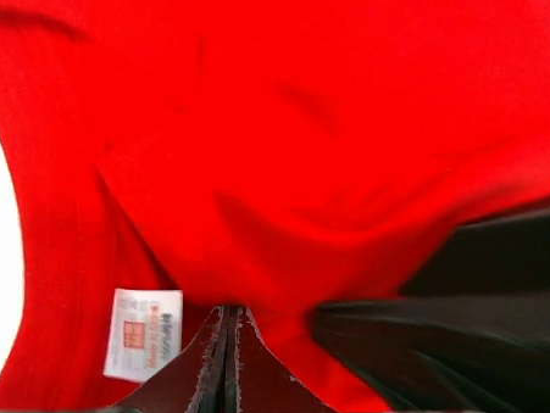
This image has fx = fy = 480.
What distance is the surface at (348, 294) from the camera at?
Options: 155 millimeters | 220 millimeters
155 millimeters
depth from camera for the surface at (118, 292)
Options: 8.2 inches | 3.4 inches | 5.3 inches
5.3 inches
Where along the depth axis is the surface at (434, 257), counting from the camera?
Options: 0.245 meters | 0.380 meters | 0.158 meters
0.158 meters
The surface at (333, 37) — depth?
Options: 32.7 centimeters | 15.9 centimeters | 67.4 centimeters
15.9 centimeters
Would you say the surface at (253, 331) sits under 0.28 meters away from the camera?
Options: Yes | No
Yes
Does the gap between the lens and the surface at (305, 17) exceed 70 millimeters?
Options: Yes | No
Yes
